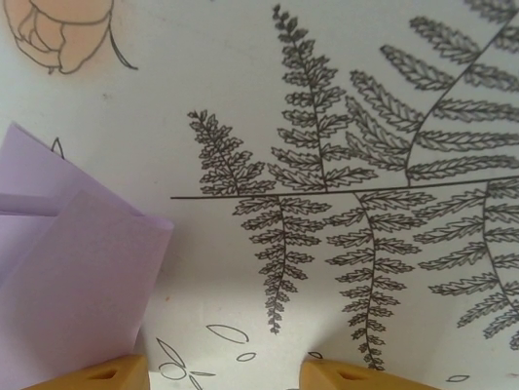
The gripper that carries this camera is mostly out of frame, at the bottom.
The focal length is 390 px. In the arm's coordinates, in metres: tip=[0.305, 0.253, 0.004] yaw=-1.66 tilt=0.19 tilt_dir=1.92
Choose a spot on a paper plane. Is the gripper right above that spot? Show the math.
Paper plane: pixel (42, 273)
Going straight down, the gripper lands at: (229, 372)
Offset right in the image ≈ -0.038 m
Offset up in the image ≈ 0.030 m
Image right, in the arm's axes = (cos(yaw), sin(yaw)) = (cos(-1.66), sin(-1.66)) = (-0.089, -0.996)
Image up, in the arm's axes = (-sin(yaw), cos(yaw)) = (0.996, -0.089)
Move = offset right * image right + offset up * image up = -0.038 * (-0.089, -0.996) + 0.030 * (0.996, -0.089) = (0.033, 0.035) m
Target = tip + move = (0.305, 0.253) + (0.033, 0.035) = (0.338, 0.288) m
Length of the move = sqrt(0.033^2 + 0.035^2) = 0.048 m
Lined up (within 0.02 m)? 0.048 >= 0.02, so no
